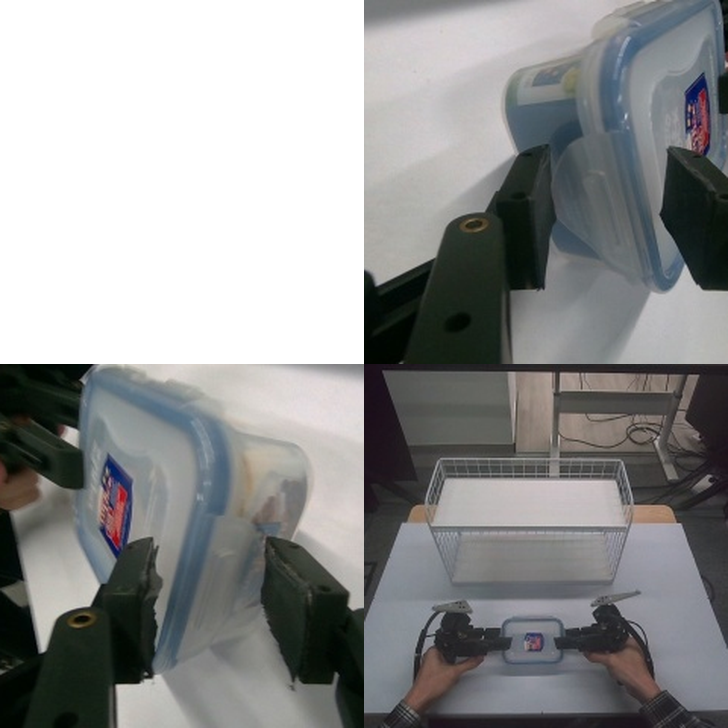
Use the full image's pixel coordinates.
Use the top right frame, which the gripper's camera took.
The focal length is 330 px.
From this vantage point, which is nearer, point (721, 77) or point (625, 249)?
point (625, 249)

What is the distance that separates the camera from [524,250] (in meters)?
0.082

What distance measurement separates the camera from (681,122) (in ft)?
0.434

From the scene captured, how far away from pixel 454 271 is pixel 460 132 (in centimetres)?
10.1

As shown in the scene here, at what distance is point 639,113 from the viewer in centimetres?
10.0

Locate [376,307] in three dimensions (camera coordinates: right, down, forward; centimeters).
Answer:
(-3.1, 2.4, 6.6)

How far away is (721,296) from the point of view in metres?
0.175

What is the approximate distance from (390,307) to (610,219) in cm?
6.8

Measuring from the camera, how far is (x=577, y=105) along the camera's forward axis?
101mm

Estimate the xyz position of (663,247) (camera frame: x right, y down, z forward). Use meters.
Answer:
(0.043, 0.024, 0.117)

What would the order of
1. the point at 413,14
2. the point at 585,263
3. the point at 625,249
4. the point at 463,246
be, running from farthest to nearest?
the point at 413,14 → the point at 585,263 → the point at 625,249 → the point at 463,246

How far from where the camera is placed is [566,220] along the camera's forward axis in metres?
0.130

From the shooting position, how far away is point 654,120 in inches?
4.32

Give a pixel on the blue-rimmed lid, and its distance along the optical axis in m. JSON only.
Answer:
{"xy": [660, 97], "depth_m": 0.112}

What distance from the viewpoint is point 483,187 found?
145mm

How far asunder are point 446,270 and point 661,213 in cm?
7.2

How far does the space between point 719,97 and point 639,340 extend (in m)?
0.125

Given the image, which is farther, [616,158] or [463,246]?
[616,158]
